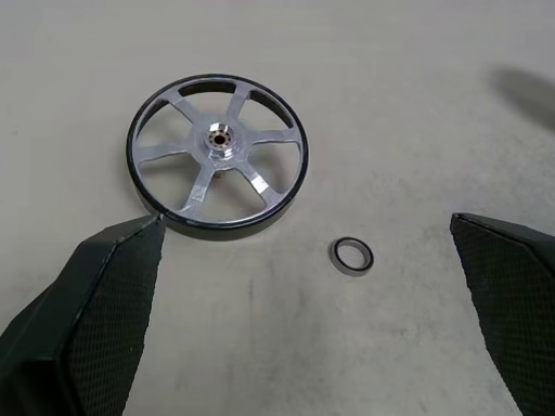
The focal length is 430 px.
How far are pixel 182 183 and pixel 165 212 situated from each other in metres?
0.03

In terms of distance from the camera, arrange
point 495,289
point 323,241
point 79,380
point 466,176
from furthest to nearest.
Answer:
point 466,176
point 323,241
point 495,289
point 79,380

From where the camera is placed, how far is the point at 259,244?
0.627 feet

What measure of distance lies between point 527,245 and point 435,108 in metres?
0.23

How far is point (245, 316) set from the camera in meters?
0.17

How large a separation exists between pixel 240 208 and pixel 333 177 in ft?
0.19

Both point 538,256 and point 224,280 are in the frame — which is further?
point 224,280

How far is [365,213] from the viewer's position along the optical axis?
8.57 inches

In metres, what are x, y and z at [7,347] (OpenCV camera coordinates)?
(-0.037, 0.019, 0.057)

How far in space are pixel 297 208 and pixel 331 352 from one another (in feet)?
0.23

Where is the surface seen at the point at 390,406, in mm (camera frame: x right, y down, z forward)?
(41, 72, 159)

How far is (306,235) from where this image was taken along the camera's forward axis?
200mm

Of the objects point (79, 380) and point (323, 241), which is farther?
point (323, 241)

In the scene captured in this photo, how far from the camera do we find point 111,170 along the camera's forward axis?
0.20 metres

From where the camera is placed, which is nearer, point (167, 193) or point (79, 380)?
point (79, 380)

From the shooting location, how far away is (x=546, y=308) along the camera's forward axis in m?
0.07

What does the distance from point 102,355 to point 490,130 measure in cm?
29.2

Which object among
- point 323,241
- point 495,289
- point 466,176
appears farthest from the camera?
point 466,176

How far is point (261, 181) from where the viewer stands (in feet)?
0.60

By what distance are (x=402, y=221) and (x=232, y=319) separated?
104 mm

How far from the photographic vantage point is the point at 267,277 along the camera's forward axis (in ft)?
0.59

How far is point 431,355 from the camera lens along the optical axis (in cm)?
17.6

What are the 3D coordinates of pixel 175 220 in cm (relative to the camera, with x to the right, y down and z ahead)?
(-4.2, 0.5, 17.5)
